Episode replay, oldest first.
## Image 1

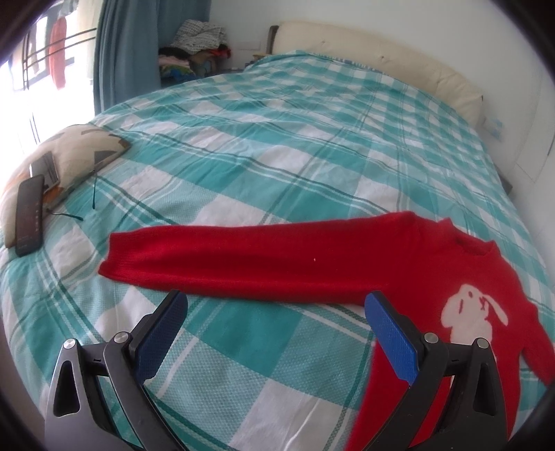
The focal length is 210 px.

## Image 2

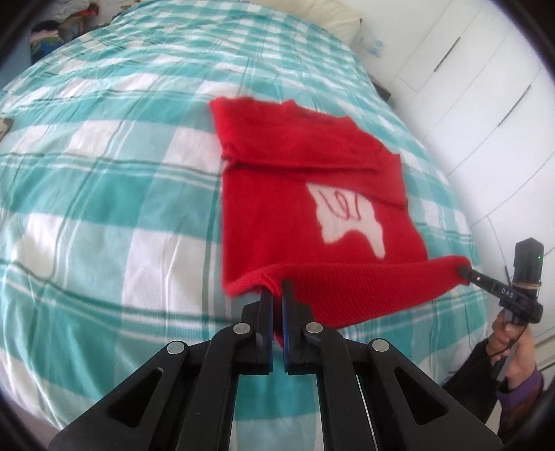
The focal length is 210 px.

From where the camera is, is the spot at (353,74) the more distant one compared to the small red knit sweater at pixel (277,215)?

yes

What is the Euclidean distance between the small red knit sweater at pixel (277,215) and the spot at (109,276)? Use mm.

about 189 mm

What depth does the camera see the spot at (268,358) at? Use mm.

about 67 mm

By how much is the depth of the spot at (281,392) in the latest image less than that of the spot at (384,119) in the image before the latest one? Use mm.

606 mm

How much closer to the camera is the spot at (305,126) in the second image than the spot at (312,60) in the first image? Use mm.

691 mm

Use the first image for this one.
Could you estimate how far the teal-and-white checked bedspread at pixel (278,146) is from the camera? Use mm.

about 390 mm

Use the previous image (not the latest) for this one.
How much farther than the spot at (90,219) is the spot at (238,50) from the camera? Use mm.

about 1211 mm

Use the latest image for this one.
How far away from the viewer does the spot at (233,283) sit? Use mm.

about 181 mm

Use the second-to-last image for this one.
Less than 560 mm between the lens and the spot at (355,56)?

no

